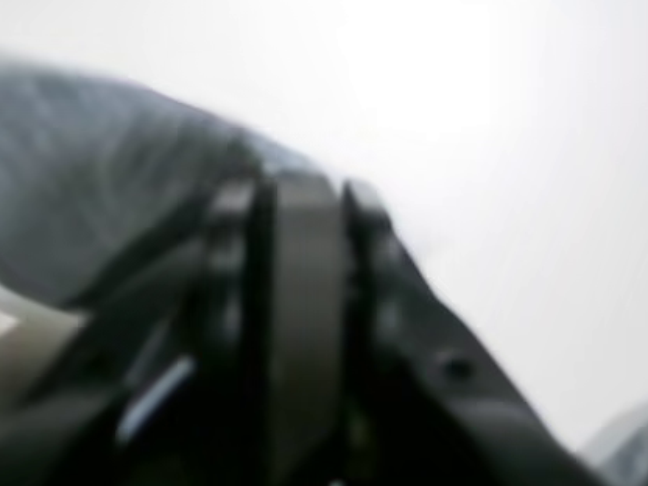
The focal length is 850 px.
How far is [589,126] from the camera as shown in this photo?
0.769 feet

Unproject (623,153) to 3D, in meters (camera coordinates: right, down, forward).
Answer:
(0.081, -0.024, 0.234)

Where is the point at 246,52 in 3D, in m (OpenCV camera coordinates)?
(-0.020, -0.047, 0.215)

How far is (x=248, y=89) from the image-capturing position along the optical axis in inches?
8.33

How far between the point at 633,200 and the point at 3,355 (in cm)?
16.2

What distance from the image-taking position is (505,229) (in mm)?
215

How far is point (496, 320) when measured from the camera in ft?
0.668

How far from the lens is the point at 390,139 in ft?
0.710

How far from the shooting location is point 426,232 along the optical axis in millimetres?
208

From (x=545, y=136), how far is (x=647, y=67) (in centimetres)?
4.4

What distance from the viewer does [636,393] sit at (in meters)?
0.206

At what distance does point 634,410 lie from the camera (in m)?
0.204

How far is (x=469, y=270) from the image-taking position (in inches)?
8.16

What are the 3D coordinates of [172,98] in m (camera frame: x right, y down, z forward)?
(-0.037, -0.034, 0.204)

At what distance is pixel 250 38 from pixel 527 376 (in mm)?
108
